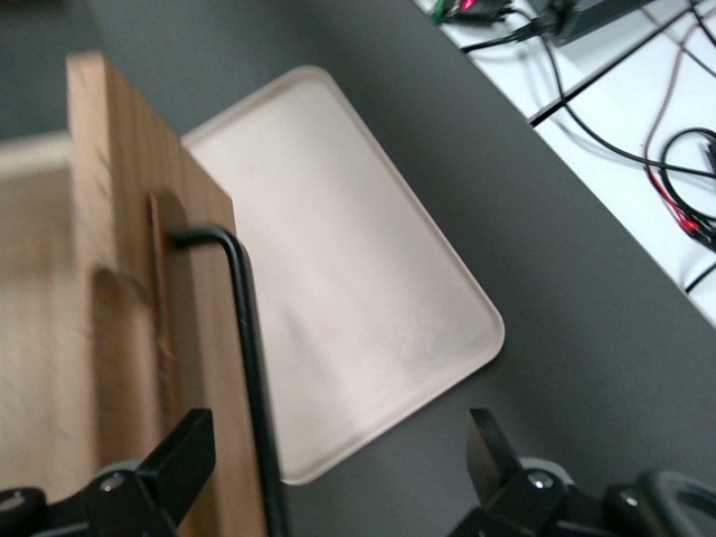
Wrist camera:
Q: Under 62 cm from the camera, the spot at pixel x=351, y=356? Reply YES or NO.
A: YES
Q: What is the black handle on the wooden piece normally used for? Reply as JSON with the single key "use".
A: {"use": "gripping and pulling"}
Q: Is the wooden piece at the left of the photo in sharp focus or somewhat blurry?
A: Somewhat blurry
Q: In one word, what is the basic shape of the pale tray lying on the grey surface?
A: Rectangle
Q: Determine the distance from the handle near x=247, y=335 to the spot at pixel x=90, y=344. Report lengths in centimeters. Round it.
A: 6 cm
